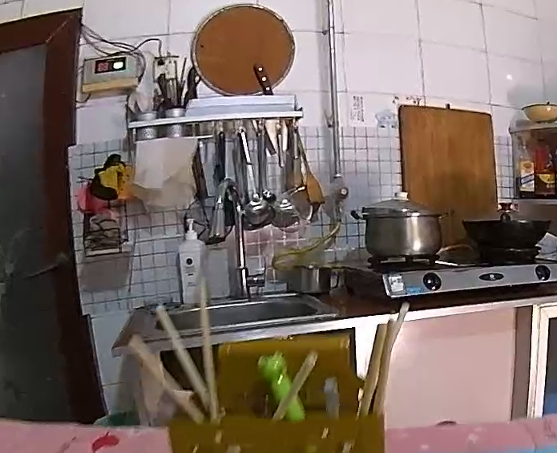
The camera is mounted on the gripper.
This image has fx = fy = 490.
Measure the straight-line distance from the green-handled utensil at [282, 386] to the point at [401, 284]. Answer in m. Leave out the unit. 1.033
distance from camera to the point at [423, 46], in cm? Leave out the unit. 193.0
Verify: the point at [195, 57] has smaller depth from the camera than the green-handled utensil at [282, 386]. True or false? false
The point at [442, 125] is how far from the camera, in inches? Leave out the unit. 75.5
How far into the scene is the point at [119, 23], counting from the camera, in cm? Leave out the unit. 169.8
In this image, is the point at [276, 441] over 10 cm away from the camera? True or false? true
